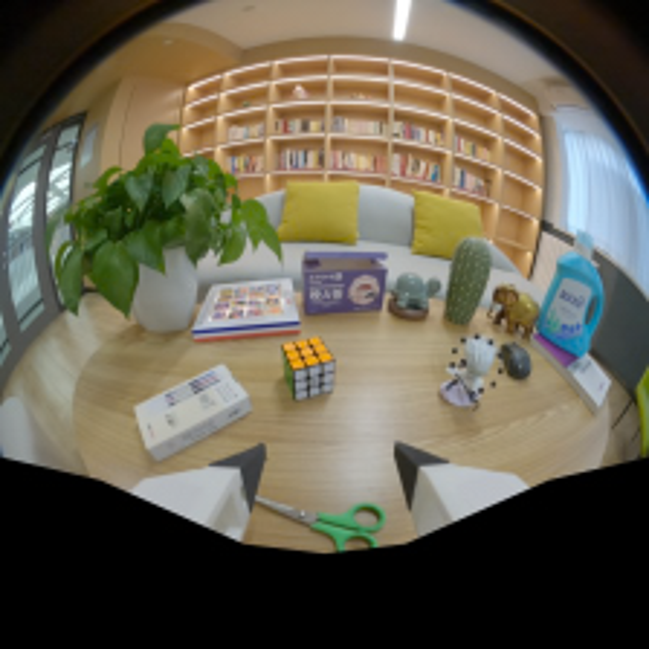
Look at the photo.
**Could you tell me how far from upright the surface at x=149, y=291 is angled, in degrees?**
11

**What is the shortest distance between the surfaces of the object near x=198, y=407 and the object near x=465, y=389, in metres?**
0.247

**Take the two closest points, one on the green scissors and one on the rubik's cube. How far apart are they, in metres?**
0.135

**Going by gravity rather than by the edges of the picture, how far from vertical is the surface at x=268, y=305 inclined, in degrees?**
88

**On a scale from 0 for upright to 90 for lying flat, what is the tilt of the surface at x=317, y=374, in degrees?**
2

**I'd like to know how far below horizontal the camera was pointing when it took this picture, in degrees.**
32

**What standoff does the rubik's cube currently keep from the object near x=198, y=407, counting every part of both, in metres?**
0.049

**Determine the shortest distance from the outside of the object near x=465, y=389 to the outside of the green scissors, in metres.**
0.182

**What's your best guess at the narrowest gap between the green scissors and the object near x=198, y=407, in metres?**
0.096

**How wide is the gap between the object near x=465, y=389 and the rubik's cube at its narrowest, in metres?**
0.145

